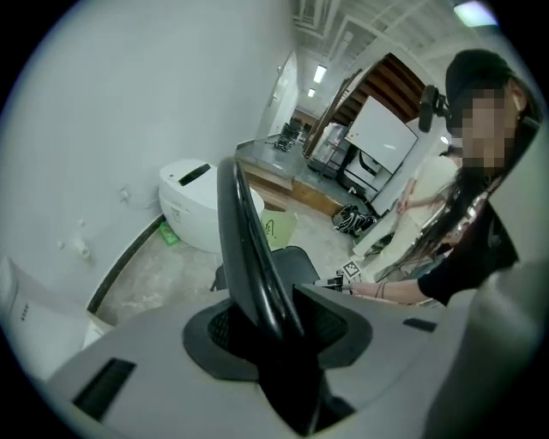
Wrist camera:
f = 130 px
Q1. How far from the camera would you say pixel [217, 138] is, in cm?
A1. 121.0 centimeters or so.

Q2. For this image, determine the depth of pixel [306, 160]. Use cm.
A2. Estimated at 312.3 centimeters.

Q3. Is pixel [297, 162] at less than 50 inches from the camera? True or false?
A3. false

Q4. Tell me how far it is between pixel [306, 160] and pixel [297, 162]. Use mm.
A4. It comes to 655 millimeters.

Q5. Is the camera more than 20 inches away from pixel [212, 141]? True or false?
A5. true

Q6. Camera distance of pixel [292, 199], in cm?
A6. Looks like 199.5 centimeters.

